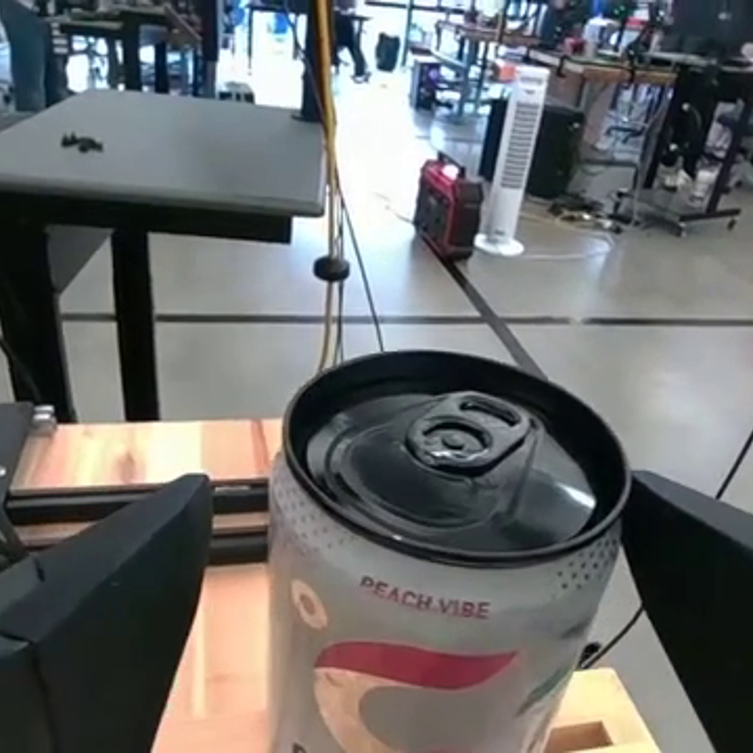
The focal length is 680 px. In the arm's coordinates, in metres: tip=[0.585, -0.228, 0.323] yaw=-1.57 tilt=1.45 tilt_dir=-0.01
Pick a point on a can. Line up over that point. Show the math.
Can: pixel (450, 471)
Going straight down, the gripper lands at: (423, 495)
Gap right in the picture ≈ 0.003 m
Gap up in the picture ≈ -0.004 m
Picture right, in the arm's axes = (cos(yaw), sin(yaw)) = (cos(-1.57), sin(-1.57)) = (0.001, -1.000)
Picture up, in the arm's axes = (-sin(yaw), cos(yaw)) = (1.000, 0.001)
Move = gap right × picture right + gap up × picture up = 0.003 × (0.001, -1.000) + (-0.004) × (1.000, 0.001) = (-0.004, -0.003) m
Goal = tip + move = (0.585, -0.228) + (-0.004, -0.003) = (0.581, -0.231) m
Length of the move = √((-0.004)² + (-0.003)²) = 0.005 m
Lined up before moving (within 0.02 m)? 0.005 < 0.02, so yes
